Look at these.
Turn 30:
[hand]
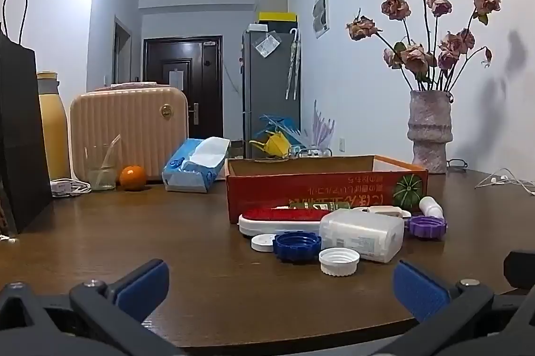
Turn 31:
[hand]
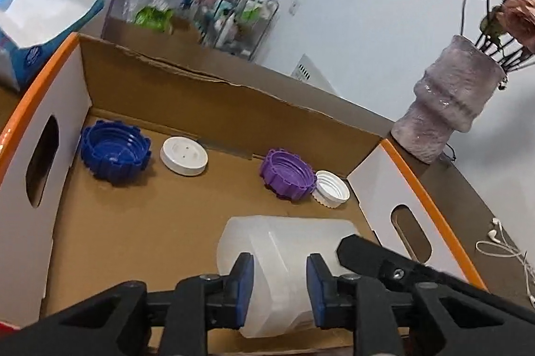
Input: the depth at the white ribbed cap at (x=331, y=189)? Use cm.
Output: 34.7 cm
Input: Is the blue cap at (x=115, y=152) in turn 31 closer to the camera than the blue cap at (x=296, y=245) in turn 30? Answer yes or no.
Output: Yes
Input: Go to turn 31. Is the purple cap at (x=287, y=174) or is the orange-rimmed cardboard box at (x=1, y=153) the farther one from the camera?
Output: The purple cap
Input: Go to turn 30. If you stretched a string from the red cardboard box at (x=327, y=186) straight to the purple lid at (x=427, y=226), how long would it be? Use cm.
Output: 16.4 cm
